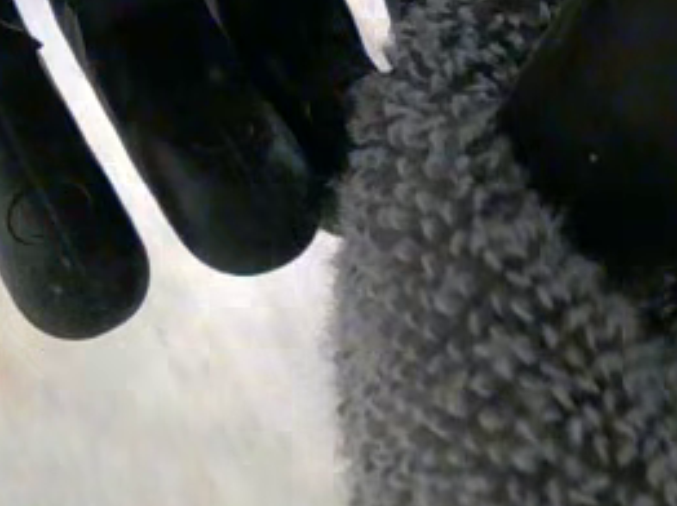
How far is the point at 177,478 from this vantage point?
51.0 cm

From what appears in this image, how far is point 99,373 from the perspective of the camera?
544 mm

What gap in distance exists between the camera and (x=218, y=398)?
53.5 centimetres

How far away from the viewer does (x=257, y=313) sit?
1.849 feet

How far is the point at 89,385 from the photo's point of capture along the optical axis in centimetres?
54.0

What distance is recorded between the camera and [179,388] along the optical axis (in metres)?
0.538
